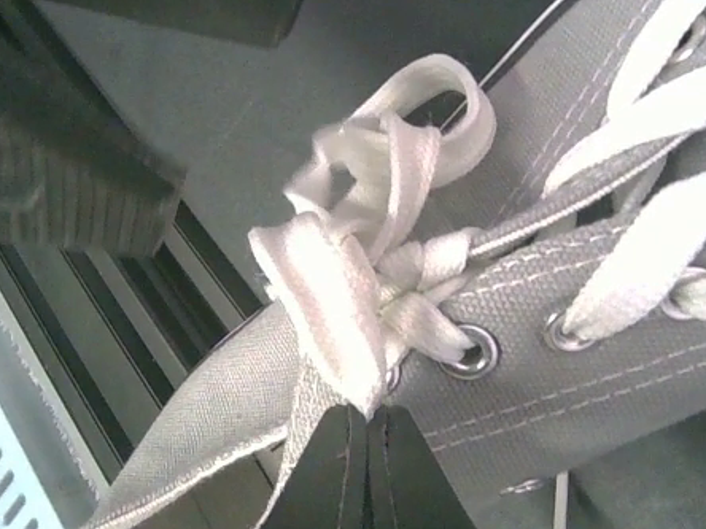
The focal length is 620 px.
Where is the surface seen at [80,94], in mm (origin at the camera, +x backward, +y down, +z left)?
(-234, -66, 105)

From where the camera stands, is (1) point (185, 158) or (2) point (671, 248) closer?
(2) point (671, 248)

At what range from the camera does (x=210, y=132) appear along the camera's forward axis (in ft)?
0.662

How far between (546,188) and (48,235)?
0.078 meters

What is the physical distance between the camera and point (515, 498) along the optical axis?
15.7 cm

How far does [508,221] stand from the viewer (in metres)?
0.097

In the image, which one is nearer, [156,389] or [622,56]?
[622,56]

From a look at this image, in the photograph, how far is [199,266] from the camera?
0.206 metres

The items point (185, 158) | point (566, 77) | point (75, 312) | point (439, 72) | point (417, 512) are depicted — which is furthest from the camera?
point (75, 312)

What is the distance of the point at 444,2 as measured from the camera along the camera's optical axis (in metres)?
0.161

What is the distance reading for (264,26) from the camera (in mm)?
112

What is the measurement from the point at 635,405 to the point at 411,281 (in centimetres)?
3.9

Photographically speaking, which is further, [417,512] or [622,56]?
[622,56]

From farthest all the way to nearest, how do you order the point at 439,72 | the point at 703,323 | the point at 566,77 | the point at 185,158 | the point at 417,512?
1. the point at 185,158
2. the point at 439,72
3. the point at 566,77
4. the point at 703,323
5. the point at 417,512

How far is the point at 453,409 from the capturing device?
3.98 inches

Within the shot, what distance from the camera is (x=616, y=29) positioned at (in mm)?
109

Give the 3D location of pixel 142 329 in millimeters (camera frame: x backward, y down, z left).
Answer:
(-217, 22, 73)

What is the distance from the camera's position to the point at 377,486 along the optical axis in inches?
2.84

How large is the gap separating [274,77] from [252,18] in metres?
0.078

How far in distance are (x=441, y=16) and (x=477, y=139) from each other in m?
0.059

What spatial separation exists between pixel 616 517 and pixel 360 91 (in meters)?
0.125

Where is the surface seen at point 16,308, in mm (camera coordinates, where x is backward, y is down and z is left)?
(-249, 18, 135)

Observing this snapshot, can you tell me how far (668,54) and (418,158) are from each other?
0.141ft
